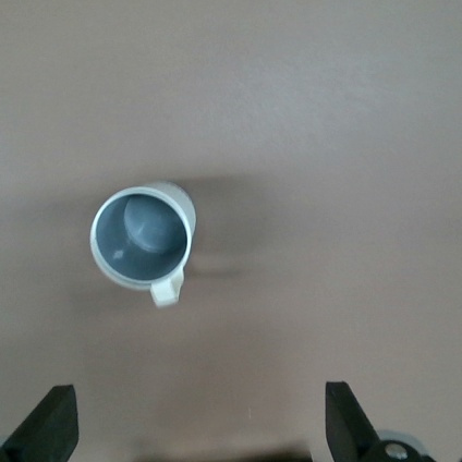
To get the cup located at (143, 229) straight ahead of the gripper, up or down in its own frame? up
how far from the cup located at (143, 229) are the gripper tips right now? 29.3 cm
